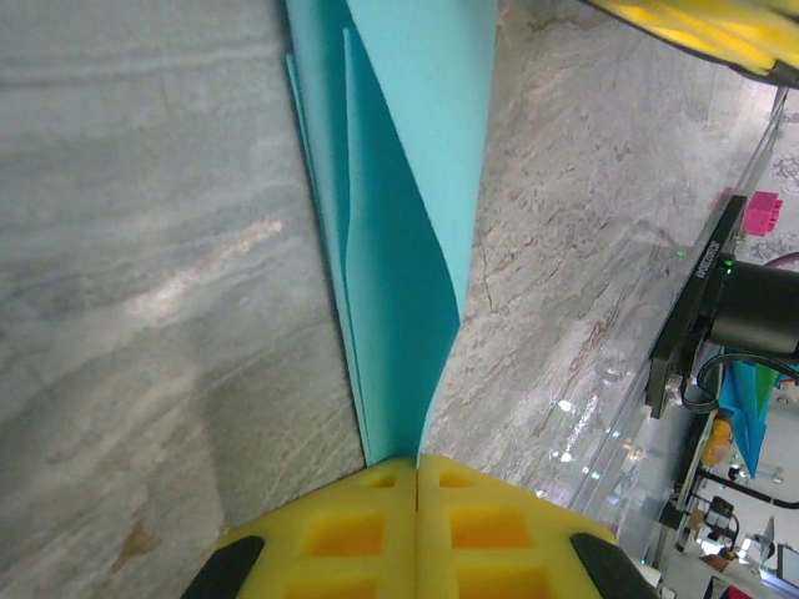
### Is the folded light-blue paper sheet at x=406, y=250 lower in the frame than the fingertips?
No.

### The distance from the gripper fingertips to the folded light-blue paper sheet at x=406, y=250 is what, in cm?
Around 4.7 centimeters to the folded light-blue paper sheet at x=406, y=250.

